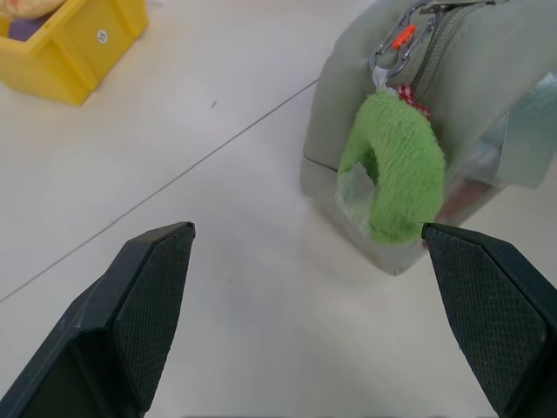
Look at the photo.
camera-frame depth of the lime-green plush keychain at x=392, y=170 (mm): 122
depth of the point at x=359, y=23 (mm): 153
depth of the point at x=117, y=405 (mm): 64
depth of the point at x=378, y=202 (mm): 129
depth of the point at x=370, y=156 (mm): 145
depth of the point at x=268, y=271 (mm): 240
